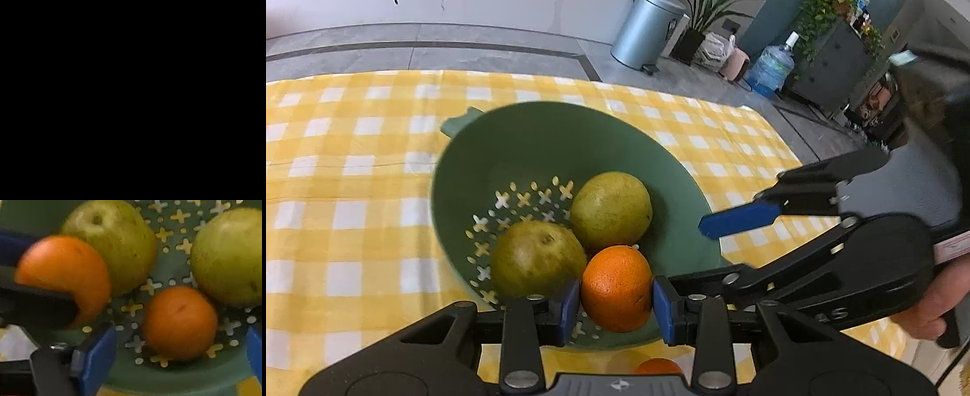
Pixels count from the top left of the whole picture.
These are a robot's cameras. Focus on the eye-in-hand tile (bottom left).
From the image, the width of the orange at x=180, y=322 is estimated at 0.043 metres.
From the lens, the orange at x=180, y=322 is about 0.204 metres away.
